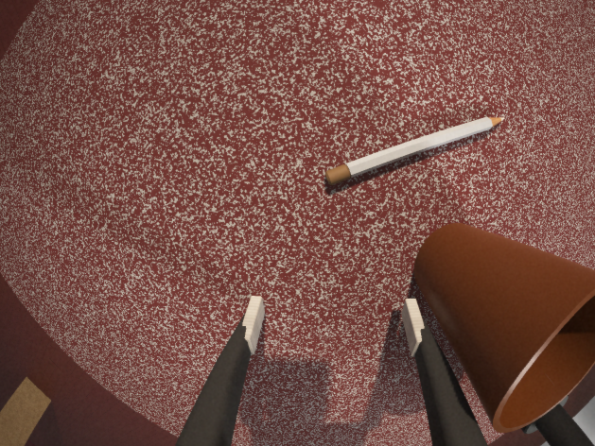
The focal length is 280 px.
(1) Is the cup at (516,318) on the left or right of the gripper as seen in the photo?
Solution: right
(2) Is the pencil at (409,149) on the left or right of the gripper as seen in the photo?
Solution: right
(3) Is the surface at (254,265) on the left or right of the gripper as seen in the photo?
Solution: left
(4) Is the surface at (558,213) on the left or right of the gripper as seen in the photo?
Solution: right
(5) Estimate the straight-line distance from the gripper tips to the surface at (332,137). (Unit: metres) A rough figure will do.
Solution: ~0.09m
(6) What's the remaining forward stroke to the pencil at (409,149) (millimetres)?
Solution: ~24mm
